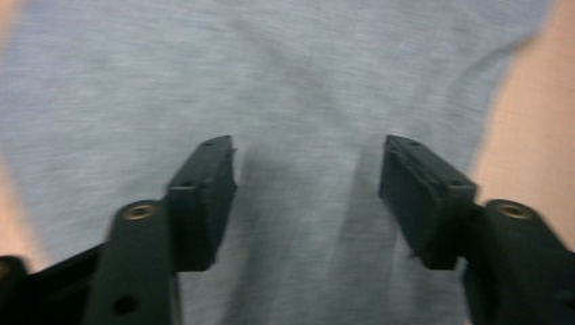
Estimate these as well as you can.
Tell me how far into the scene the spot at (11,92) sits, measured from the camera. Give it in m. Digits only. 0.119
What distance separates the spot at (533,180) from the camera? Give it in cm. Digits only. 11.5
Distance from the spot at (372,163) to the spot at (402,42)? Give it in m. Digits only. 0.068
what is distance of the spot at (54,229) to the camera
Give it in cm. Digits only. 10.1
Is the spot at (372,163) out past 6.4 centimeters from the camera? yes
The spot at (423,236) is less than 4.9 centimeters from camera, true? no
